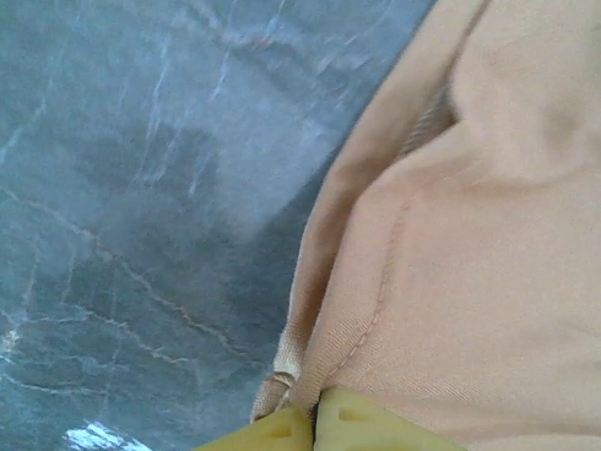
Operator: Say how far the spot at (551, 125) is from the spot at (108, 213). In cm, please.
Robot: 12.5 cm
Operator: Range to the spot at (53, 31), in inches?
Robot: 4.0 in
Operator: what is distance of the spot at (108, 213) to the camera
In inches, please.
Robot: 4.3 in
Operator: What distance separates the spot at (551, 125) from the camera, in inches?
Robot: 5.6 in
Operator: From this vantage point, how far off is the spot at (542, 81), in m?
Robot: 0.140 m
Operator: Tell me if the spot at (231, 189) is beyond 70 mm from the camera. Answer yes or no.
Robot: yes
